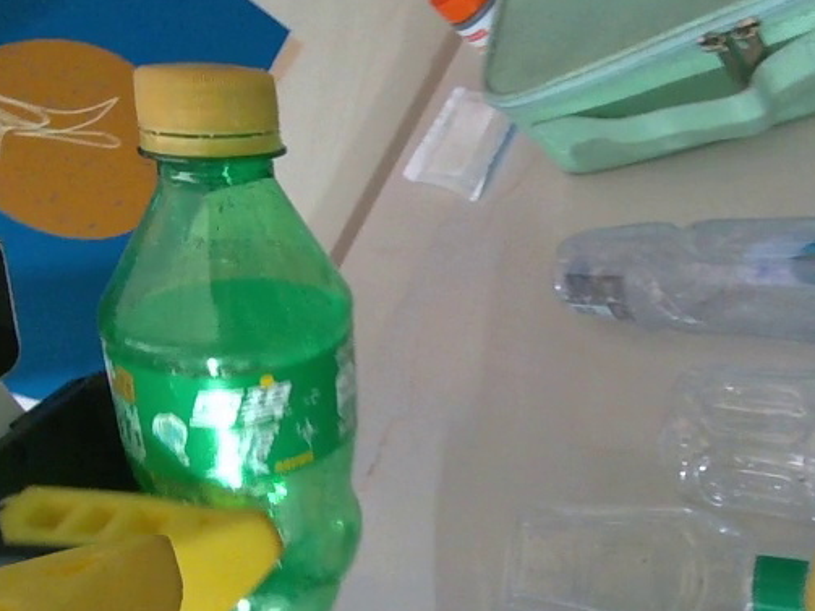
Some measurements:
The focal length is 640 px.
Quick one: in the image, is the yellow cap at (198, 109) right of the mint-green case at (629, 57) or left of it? left
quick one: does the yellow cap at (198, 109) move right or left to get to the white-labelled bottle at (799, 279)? right
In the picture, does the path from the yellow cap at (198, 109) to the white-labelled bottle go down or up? down
